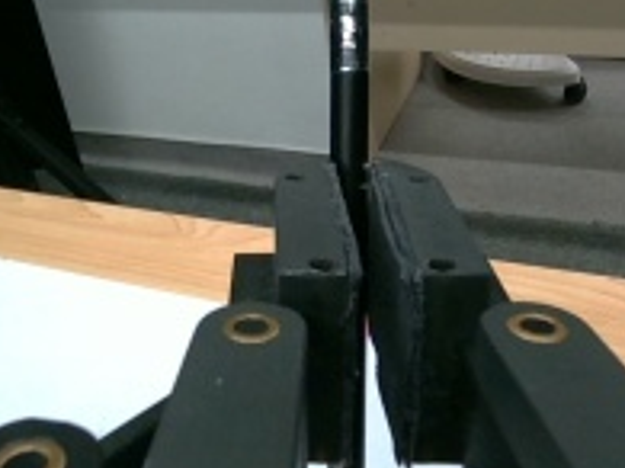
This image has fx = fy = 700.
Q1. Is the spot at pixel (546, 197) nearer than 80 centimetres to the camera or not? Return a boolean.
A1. false

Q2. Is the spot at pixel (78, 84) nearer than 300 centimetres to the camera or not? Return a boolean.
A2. true

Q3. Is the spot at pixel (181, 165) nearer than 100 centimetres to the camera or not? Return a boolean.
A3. false

